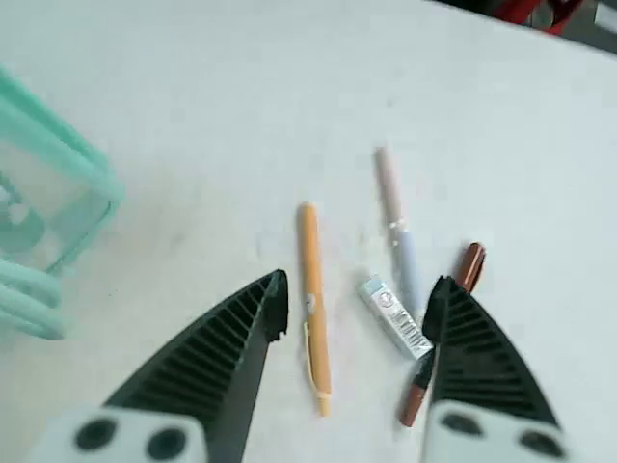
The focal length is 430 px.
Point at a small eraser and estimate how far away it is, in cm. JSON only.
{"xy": [393, 318], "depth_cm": 29.8}
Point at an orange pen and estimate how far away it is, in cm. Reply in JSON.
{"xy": [313, 299], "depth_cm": 30.1}
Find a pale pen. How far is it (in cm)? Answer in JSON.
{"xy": [395, 227], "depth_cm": 33.5}
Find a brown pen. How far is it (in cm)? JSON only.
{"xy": [469, 267], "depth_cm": 32.9}
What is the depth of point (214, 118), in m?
0.342
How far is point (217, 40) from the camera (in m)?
0.366
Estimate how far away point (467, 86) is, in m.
0.395
